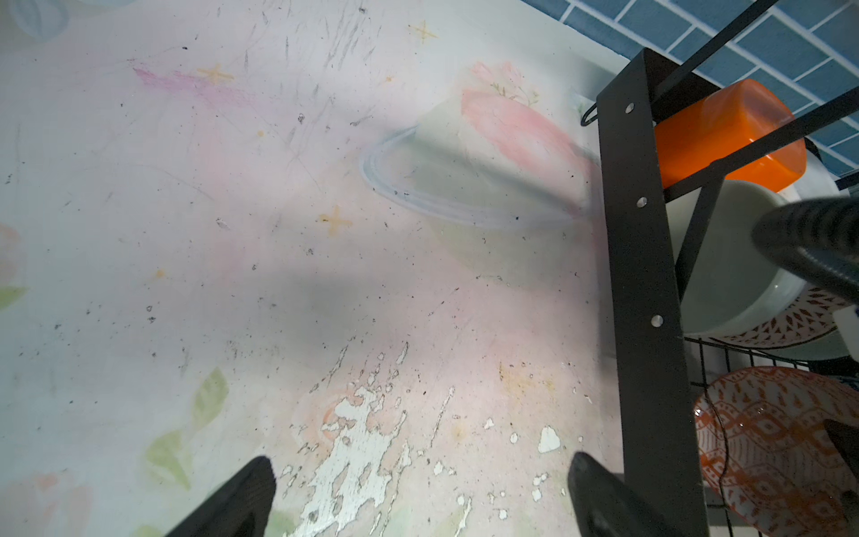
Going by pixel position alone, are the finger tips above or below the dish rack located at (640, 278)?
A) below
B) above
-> A
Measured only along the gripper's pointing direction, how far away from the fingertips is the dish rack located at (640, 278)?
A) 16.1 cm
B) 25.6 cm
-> A
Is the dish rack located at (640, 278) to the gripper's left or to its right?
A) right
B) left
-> A
